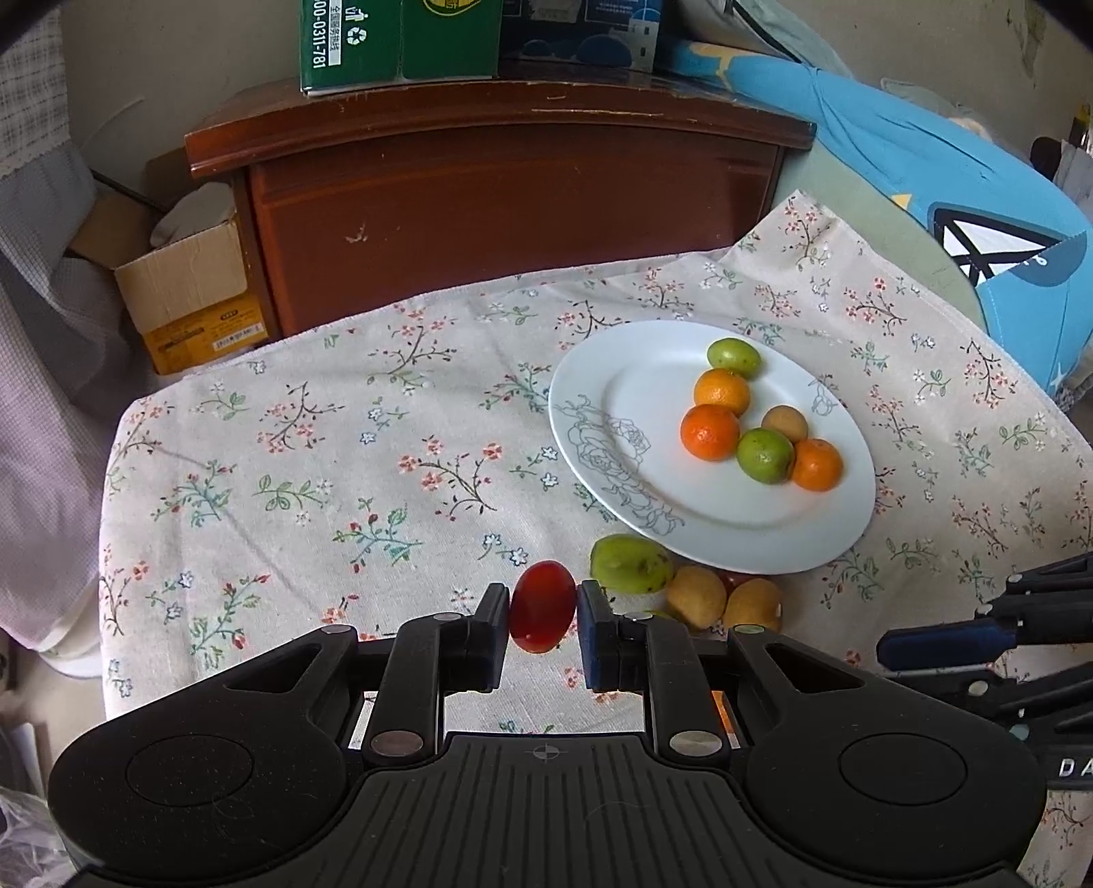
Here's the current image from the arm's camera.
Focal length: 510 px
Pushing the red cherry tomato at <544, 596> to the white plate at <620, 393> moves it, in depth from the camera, farther
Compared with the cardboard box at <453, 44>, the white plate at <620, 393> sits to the right in the photo.
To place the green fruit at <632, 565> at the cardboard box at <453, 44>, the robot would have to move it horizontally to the left in the image.
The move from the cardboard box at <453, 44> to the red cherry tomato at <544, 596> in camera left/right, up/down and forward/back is 5.3 cm to the right, 27.9 cm down and 6.2 cm back.
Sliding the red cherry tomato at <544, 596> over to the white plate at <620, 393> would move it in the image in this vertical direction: up.
